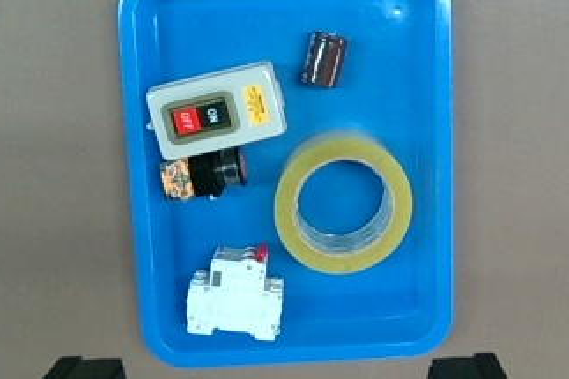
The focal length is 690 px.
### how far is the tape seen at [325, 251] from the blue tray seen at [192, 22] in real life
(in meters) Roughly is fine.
0.22 m

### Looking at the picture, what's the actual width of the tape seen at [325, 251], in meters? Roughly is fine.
0.11 m

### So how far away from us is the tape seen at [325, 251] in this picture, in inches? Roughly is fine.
22 in

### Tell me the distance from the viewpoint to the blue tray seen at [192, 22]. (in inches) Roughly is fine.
22 in

